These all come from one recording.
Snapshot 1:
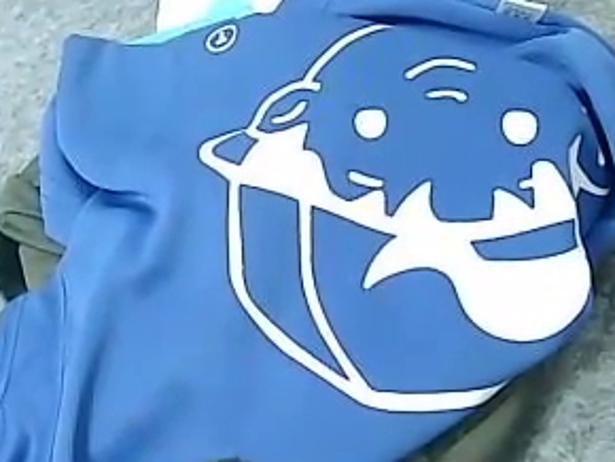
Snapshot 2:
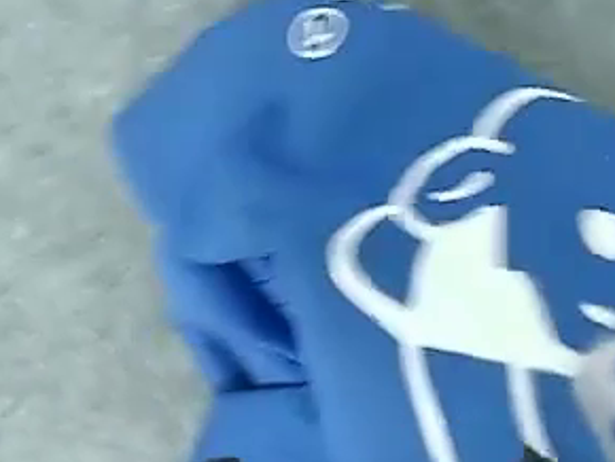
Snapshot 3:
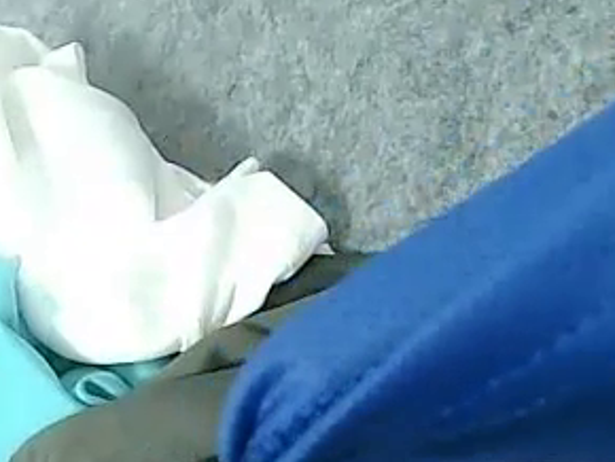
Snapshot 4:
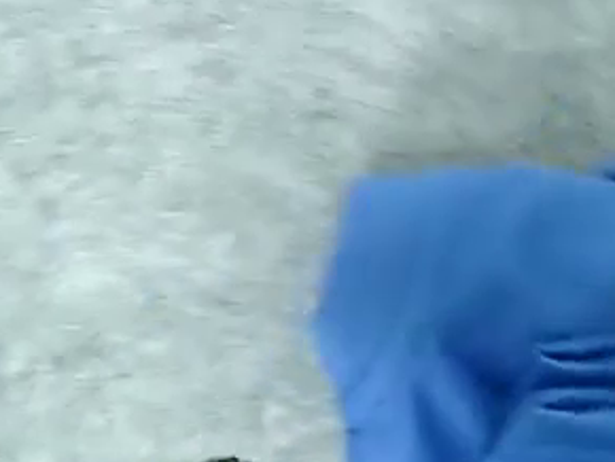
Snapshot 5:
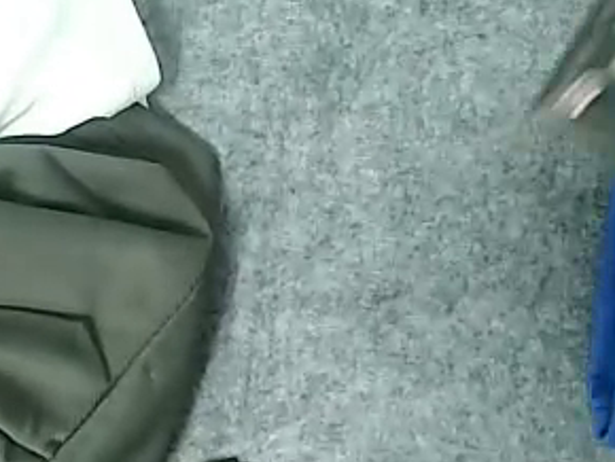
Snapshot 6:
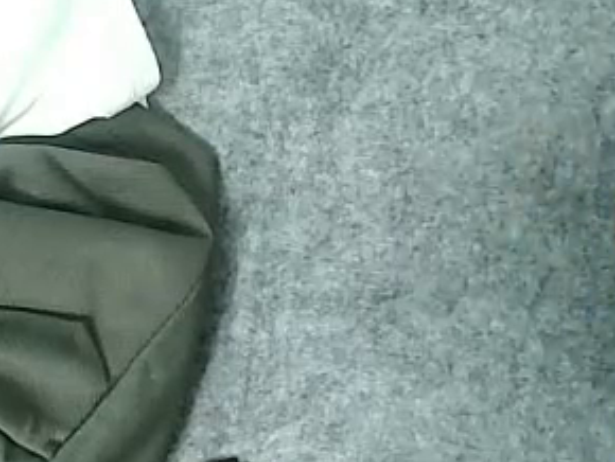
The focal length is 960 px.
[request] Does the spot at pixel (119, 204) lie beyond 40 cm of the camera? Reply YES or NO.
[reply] NO
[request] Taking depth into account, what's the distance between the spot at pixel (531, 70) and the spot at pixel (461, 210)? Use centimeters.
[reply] approx. 4.1 cm
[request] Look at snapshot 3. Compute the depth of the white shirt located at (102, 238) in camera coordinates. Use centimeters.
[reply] approx. 29.1 cm
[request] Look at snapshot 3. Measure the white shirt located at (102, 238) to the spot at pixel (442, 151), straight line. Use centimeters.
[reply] approx. 10.5 cm
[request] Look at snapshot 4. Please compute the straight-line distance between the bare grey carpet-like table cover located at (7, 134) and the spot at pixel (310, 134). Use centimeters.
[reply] approx. 7.8 cm
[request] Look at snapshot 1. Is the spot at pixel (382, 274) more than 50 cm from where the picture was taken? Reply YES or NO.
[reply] NO
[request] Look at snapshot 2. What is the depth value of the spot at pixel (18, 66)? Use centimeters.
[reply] approx. 27.4 cm
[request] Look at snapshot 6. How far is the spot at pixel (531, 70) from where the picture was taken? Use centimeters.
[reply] approx. 25.8 cm
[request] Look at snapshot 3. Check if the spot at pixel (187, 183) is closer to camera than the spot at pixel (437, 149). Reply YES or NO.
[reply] NO
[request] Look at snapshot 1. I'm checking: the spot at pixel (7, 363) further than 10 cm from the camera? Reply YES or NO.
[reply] YES
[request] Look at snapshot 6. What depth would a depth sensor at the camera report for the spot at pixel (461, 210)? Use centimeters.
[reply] approx. 25.6 cm
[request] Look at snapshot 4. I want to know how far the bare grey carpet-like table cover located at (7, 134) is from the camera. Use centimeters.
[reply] approx. 25.0 cm
